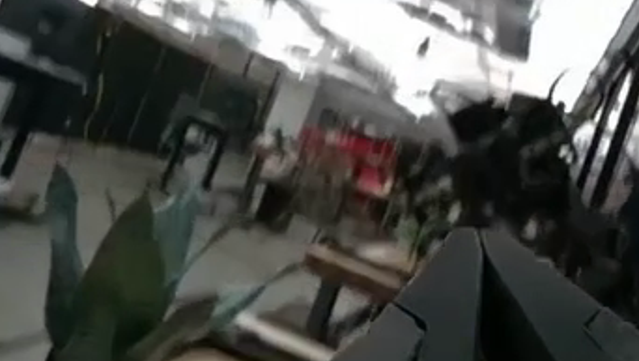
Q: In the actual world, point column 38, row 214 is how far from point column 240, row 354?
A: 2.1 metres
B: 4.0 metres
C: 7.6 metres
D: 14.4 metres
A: B
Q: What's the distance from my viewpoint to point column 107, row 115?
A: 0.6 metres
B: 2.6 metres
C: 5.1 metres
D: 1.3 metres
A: C
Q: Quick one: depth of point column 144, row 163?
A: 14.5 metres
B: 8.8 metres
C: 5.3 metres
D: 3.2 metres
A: C
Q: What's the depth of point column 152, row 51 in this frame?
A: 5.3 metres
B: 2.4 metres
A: A
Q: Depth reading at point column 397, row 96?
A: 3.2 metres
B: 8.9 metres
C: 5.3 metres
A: C
